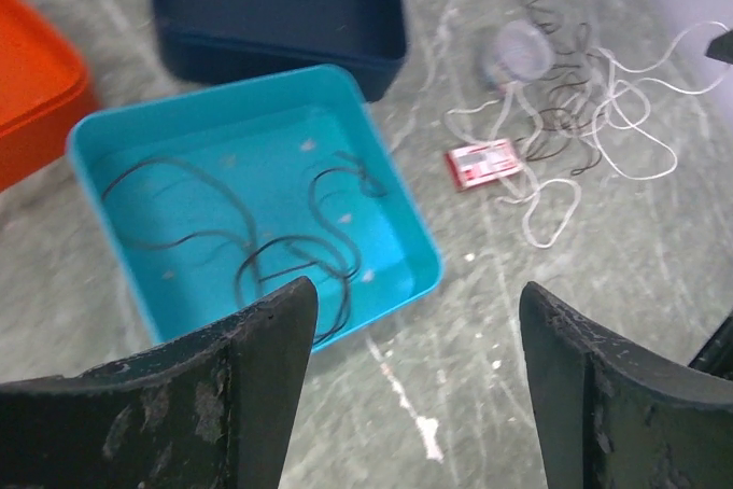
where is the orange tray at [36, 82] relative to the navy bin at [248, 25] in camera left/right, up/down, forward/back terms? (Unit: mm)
left by 110, down by 72, back by 78
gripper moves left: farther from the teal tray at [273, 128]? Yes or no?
no
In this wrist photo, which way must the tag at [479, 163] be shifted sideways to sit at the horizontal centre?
left
